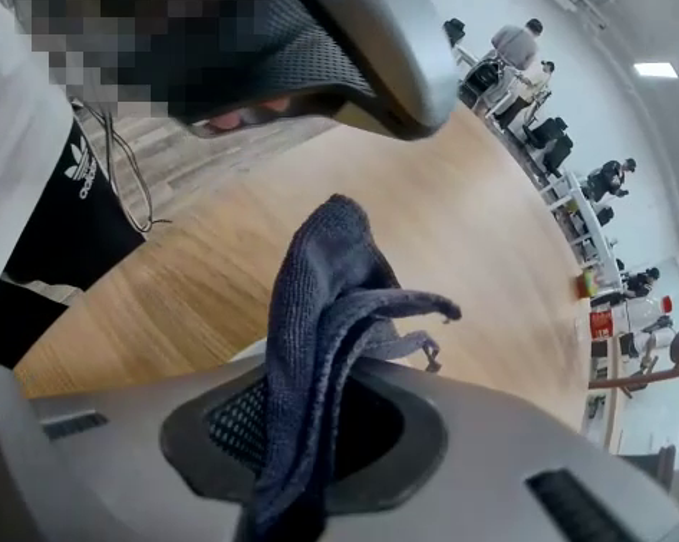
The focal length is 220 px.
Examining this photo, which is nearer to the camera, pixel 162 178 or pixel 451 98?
pixel 451 98

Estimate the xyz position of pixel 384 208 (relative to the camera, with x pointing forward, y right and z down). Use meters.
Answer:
(0.193, 0.041, -0.056)

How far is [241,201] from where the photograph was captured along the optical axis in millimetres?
138

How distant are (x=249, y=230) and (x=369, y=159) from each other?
14.3 centimetres

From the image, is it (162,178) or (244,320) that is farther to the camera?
(162,178)

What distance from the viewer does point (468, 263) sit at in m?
0.22

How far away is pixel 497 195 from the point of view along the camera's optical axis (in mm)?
313

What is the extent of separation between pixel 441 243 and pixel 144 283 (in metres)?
0.25

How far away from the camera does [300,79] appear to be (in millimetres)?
57

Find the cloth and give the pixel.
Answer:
[322,313]

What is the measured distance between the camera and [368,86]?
61 mm

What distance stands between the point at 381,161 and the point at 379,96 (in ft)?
0.54

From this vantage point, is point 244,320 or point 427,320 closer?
point 244,320

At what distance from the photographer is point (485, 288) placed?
8.90 inches

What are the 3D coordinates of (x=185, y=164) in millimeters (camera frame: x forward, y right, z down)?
(862, -779, -543)

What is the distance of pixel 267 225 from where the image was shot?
0.465 feet

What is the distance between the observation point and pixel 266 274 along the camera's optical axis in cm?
13.3

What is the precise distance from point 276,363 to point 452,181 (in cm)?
29.4
